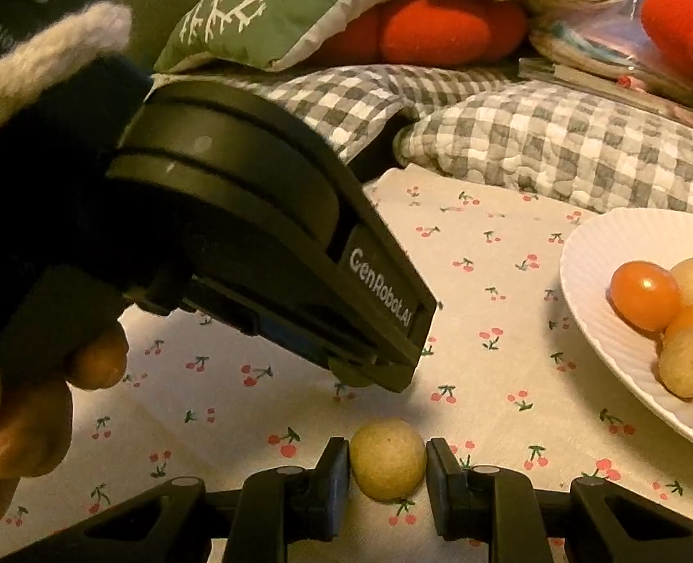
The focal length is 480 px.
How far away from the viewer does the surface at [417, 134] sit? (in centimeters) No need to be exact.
40 centimeters
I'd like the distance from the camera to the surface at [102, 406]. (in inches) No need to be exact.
8 inches
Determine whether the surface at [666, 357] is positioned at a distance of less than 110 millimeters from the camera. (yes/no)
no
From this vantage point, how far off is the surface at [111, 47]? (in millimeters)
57 millimeters
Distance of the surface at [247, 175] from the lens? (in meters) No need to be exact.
0.06 meters
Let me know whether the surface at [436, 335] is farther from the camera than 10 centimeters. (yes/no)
yes
